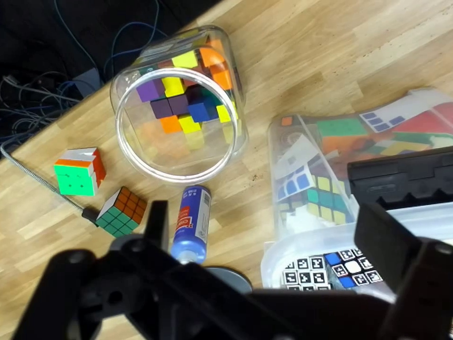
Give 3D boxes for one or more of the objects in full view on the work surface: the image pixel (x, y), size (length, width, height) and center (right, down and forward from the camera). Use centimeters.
clear plastic bin: [178, 108], [22.9, 15.6, 18.0], [-6.5, -5.4, 43.8] cm

